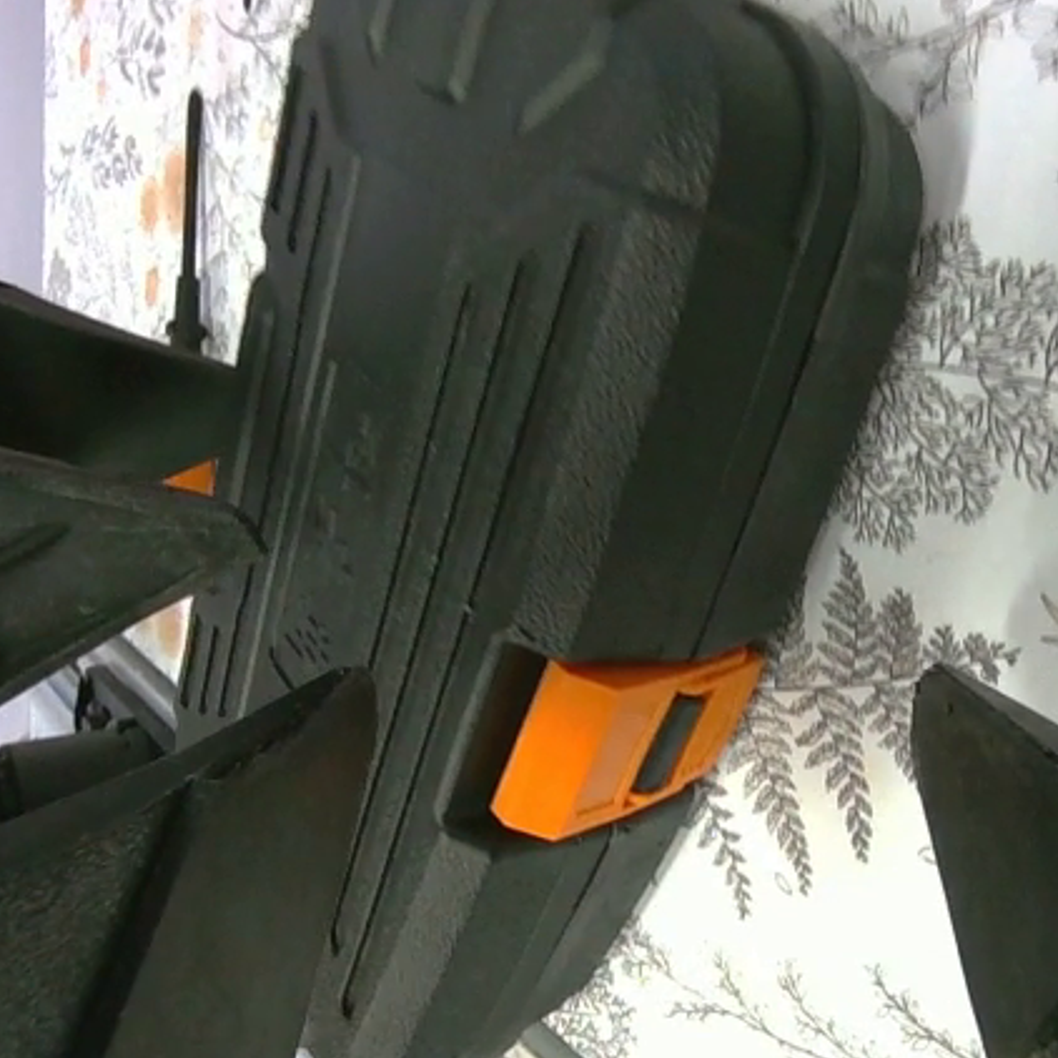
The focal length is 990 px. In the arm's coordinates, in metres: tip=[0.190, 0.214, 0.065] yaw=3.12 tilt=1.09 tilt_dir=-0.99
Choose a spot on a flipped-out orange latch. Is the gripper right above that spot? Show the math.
Flipped-out orange latch: pixel (618, 738)
Going straight down, the gripper lands at: (874, 651)
Gap right in the image: about -0.022 m
Gap up in the image: about -0.012 m
Image right, in the arm's axes = (cos(yaw), sin(yaw)) = (cos(3.12), sin(3.12)) = (-1.000, 0.022)
Image up, in the arm's axes = (-sin(yaw), cos(yaw)) = (-0.022, -1.000)
Move = gap right * image right + gap up * image up = -0.022 * (-1.000, 0.022) + (-0.012) * (-0.022, -1.000) = (0.022, 0.012) m
Target = tip + move = (0.190, 0.214) + (0.022, 0.012) = (0.212, 0.226) m
Length of the move = sqrt(0.022^2 + 0.012^2) = 0.025 m
Lined up (within 0.02 m)? 0.025 >= 0.02, so no
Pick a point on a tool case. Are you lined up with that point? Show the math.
Tool case: pixel (595, 211)
Going straight down, the gripper lands at: (874, 651)
Gap right in the image: about -0.002 m
Gap up in the image: about 0.071 m
Image right, in the arm's axes = (cos(yaw), sin(yaw)) = (cos(3.12), sin(3.12)) = (-1.000, 0.022)
Image up, in the arm's axes = (-sin(yaw), cos(yaw)) = (-0.022, -1.000)
Move = gap right * image right + gap up * image up = -0.002 * (-1.000, 0.022) + 0.071 * (-0.022, -1.000) = (0.000, -0.071) m
Target = tip + move = (0.190, 0.214) + (0.000, -0.071) = (0.190, 0.143) m
Length of the move = sqrt(0.000^2 + (-0.071)^2) = 0.071 m
Lined up (within 0.02 m)? 0.071 >= 0.02, so no
